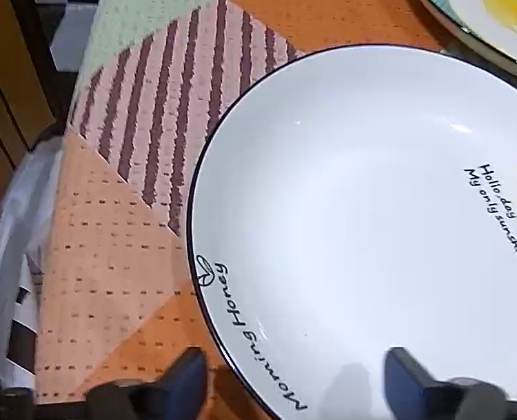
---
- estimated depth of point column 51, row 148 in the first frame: 22 inches
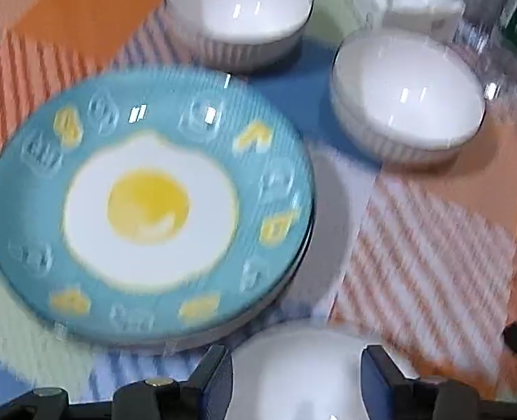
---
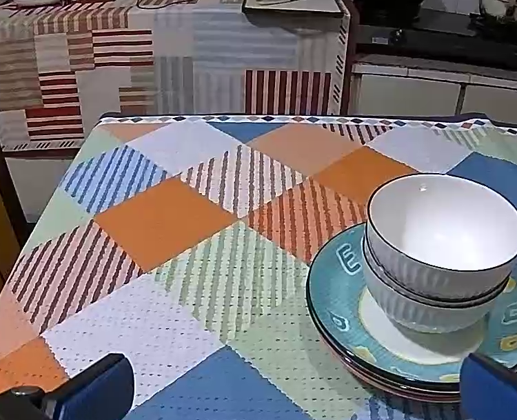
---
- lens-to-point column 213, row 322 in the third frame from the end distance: 6 inches
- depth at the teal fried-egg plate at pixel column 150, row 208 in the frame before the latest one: 12 inches
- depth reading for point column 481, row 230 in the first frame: 9 inches
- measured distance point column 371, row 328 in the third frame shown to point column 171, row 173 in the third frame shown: 14 inches
